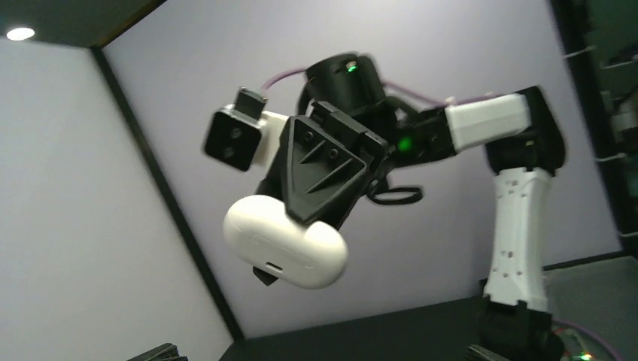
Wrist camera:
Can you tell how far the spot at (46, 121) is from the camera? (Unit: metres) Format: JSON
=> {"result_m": 0.731}
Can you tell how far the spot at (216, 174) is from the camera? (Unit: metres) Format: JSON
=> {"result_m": 0.905}
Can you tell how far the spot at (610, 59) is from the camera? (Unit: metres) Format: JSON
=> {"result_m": 0.562}
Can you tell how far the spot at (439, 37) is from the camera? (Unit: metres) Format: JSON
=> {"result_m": 0.663}
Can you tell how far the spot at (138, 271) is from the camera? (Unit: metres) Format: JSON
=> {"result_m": 0.816}
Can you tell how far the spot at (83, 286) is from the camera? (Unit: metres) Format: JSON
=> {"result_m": 0.693}
